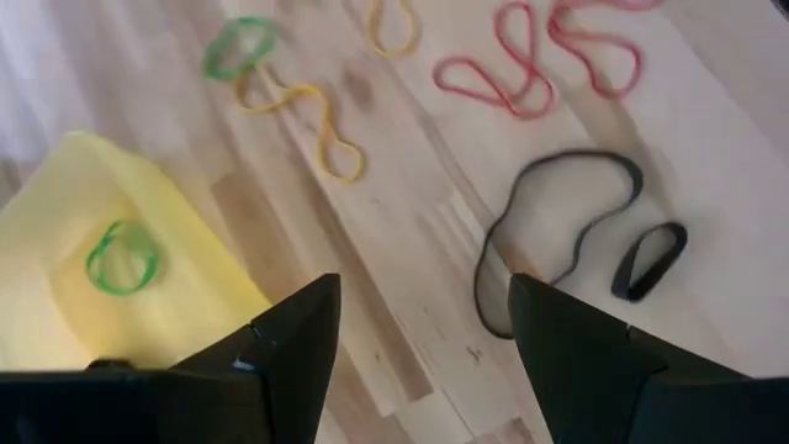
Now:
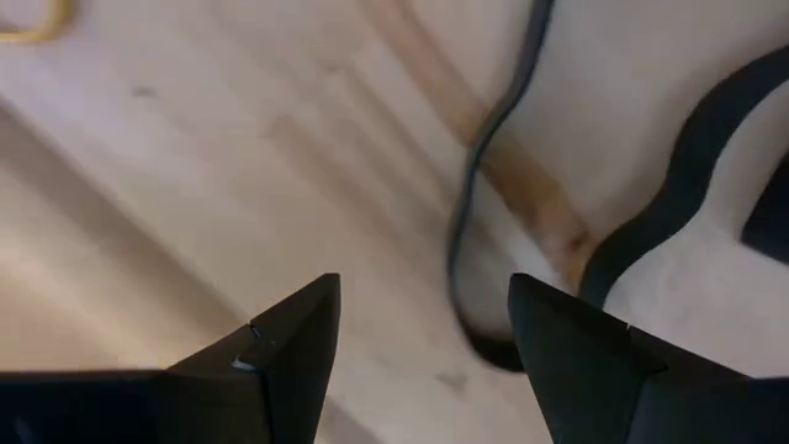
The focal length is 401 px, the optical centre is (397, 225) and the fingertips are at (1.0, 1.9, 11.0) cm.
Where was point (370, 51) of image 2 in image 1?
[454, 194]
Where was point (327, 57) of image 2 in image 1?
[438, 195]
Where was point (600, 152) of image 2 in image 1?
[542, 243]
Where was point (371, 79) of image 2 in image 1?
[454, 205]
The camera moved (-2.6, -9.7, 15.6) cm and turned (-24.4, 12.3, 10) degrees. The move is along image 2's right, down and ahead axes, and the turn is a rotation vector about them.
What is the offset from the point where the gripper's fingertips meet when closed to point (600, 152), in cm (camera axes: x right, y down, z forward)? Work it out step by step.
In image 1: (542, 243)
Lens distortion: small
With the camera's turn undone = (542, 243) rotated by (24.4, -12.3, -10) degrees = (443, 49)
Shift in x = 443 − 600 = -157 px
Pixels from centre = 443 − 397 = 46 px
Depth = (focal length × move right − pixels from centre × move ahead) ÷ shift = (401 × (-2.6) − 46 × 15.6) ÷ (-157) = (-1042.6 − 717.6) ÷ (-157) = -1760.2 ÷ (-157) = 11.2 cm
Right of the camera = (x − centre x) × depth ÷ focal length = (600 − 397) × 11.2 ÷ 401 = 5.7 cm
Down from the camera = (y − centre y) × depth ÷ focal length = (152 − 225) × 11.2 ÷ 401 = -2.0 cm
Offset = (right, down, depth) − fingertips = (5.7, -2.0, 11.2) − (1.0, 1.9, 11.0) = (4.7, -3.9, 0.2) cm
Between the fingers? no
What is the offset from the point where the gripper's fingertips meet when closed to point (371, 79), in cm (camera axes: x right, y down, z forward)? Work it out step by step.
In image 1: (454, 205)
Lens distortion: small
With the camera's turn undone = (454, 205) rotated by (24.4, -12.3, -10) degrees = (347, 16)
Shift in y = 16 − 79 = -63 px
Pixels from centre = 16 − 225 = -209 px
Depth = (focal length × move down − pixels from centre × move ahead) ÷ shift = (401 × (-9.7) − (-209) × 15.6) ÷ (-63) = (-3889.7 − (-3260.4)) ÷ (-63) = -629.3 ÷ (-63) = 10.0 cm
Right of the camera = (x − centre x) × depth ÷ focal length = (371 − 397) × 10.0 ÷ 401 = -0.6 cm
Down from the camera = (y − centre y) × depth ÷ focal length = (79 − 225) × 10.0 ÷ 401 = -3.6 cm
Offset = (right, down, depth) − fingertips = (-0.6, -3.6, 10.0) − (1.0, 1.9, 11.0) = (-1.6, -5.5, -1.0) cm
Between the fingers? no
